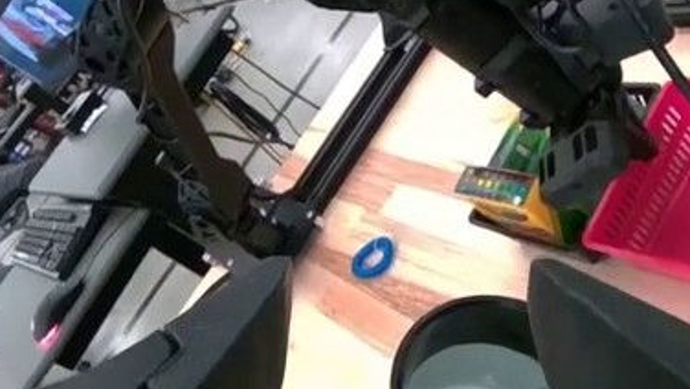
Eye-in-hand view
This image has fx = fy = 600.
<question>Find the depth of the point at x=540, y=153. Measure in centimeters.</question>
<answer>48.3 cm</answer>
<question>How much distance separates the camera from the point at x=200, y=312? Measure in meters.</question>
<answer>0.080 m</answer>
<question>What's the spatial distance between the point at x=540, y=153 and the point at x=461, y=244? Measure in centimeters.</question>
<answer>13.7 cm</answer>
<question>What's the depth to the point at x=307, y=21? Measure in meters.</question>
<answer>3.678 m</answer>
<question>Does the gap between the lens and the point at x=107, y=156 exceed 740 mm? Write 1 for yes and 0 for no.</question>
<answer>1</answer>
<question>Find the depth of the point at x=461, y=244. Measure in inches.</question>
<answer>22.9 in</answer>
